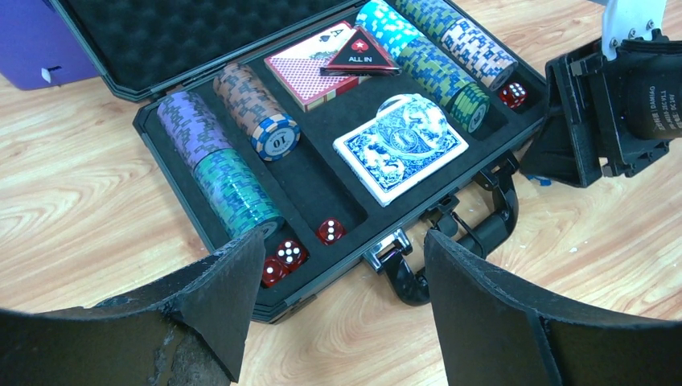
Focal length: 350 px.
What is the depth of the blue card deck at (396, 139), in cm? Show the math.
Physical size ≈ 6.4 cm
Edges: (376, 114), (425, 177)
Size in the image = sqrt((425 - 376)^2 + (177 - 114)^2) = 80 px
Distance from the camera = focal length * physical size / size in the image = 350 * 6.4 / 80 = 28.0 cm
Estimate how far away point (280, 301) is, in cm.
23.0
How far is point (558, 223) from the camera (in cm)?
32.1
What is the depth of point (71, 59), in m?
0.34
